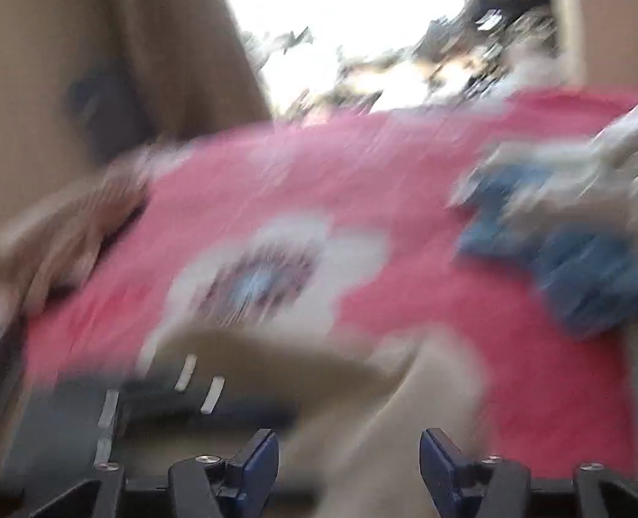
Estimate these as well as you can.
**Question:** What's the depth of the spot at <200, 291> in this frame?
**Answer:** Somewhere near 48.4 cm.

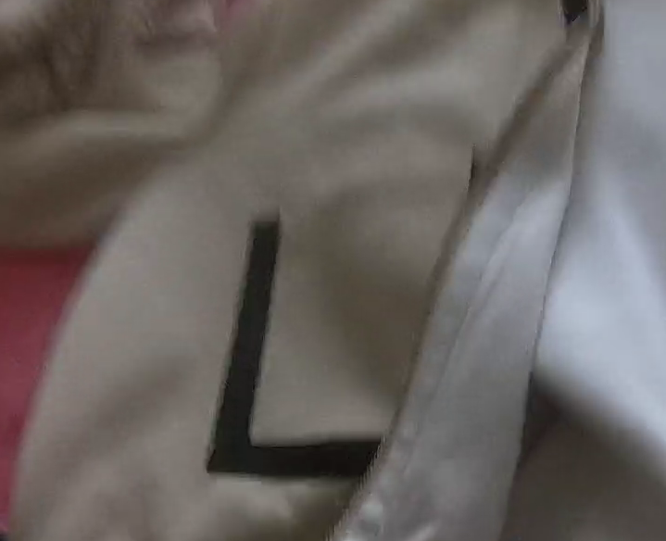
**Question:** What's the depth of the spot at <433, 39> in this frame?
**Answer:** Somewhere near 31.3 cm.

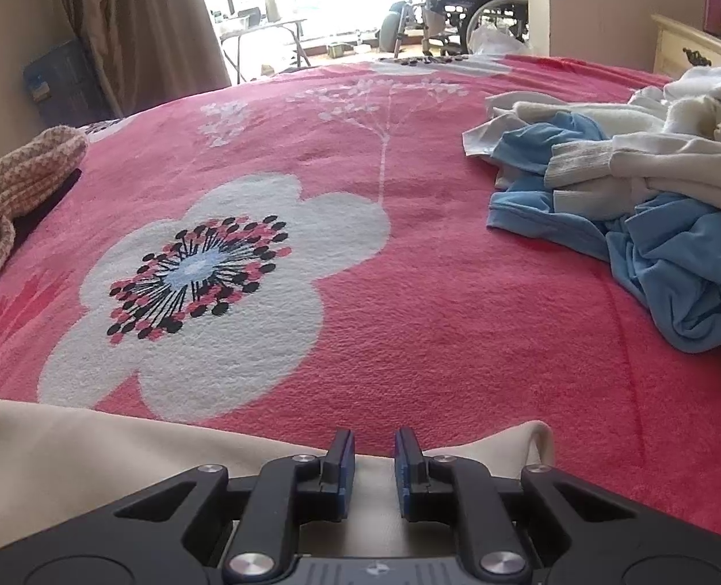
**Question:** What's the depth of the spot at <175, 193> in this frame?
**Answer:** Somewhere near 38.4 cm.

